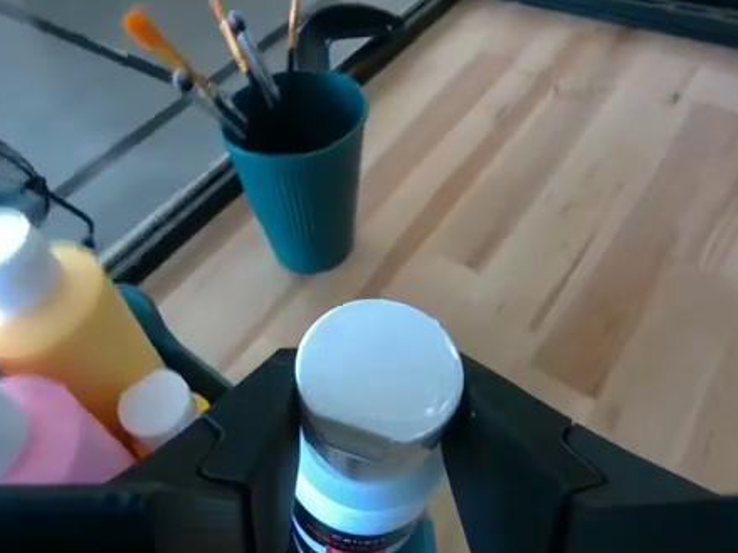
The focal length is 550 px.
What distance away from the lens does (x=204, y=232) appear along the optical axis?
0.386 meters

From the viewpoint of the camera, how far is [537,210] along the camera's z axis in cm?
38.6

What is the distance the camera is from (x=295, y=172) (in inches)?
10.81

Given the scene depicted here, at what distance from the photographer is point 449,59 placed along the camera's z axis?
51.2 cm

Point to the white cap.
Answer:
(379, 373)

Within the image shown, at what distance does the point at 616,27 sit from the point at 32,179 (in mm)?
1252

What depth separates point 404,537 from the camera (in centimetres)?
11.3

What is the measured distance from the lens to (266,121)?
0.314 m

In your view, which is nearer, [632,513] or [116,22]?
[632,513]

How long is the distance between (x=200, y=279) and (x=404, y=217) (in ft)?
0.481

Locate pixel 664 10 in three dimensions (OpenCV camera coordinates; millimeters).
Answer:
(262, -237, 513)

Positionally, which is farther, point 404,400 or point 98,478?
point 98,478

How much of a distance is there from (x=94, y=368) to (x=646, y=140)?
0.411 m

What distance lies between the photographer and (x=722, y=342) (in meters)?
0.316

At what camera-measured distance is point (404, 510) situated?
9.9cm

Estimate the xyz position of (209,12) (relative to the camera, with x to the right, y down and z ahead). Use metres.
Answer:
(-0.724, -1.192, 2.420)

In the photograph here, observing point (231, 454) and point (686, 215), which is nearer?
point (231, 454)

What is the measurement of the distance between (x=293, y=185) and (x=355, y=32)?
273mm
